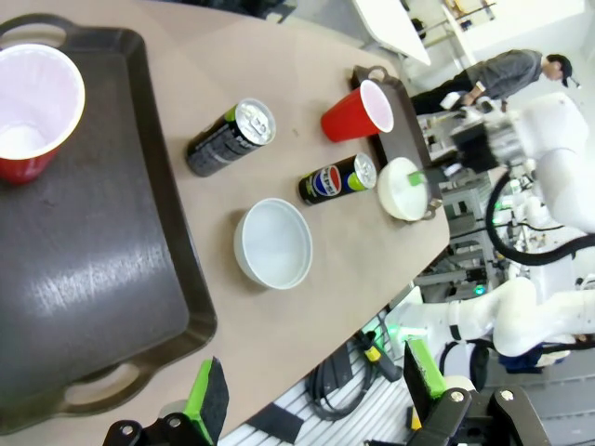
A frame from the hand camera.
> From the camera, how far is point [196, 107]?
440 millimetres
> From the camera, how far is point [83, 160]?
306 millimetres
> From the camera, how far is point [464, 145]?
471 millimetres
> From the camera, how far is point [487, 410]?
80 millimetres
> From the camera, how far is point [113, 164]?
336 millimetres
> From the camera, how far is point [538, 16]?
2025 millimetres
